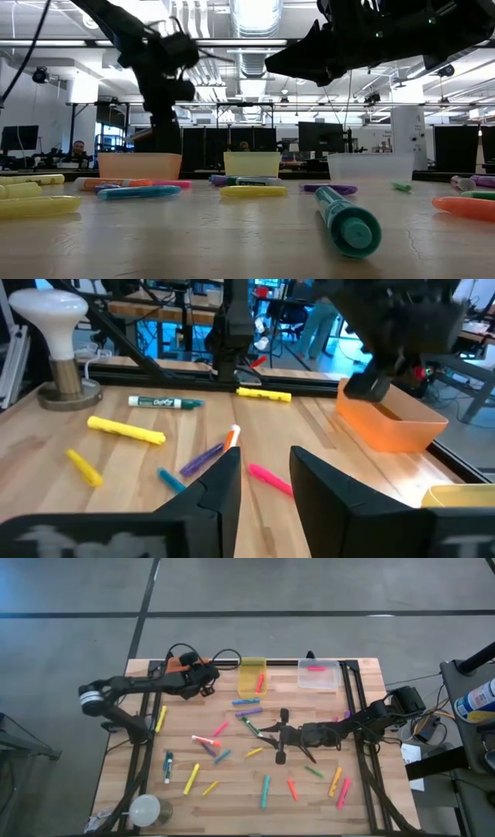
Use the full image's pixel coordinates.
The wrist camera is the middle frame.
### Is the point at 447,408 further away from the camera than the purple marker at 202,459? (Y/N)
Y

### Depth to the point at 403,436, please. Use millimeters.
422

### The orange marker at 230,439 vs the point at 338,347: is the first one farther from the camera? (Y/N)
N

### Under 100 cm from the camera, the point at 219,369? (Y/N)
Y

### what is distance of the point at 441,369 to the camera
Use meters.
2.886

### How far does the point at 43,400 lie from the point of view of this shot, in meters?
0.412

